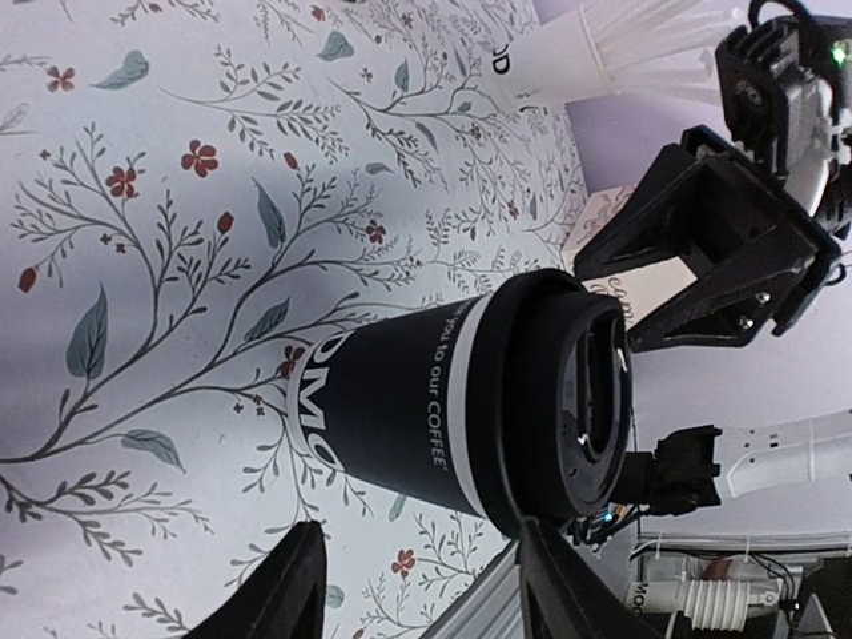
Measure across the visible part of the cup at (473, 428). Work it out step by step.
Physical size: about 7.2 cm
Endpoints: (435, 309), (508, 535)
Apparent size = sqrt((508 - 435)^2 + (535 - 309)^2) = 237 px
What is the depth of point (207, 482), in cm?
15.1
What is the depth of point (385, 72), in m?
0.26
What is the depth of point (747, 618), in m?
0.48
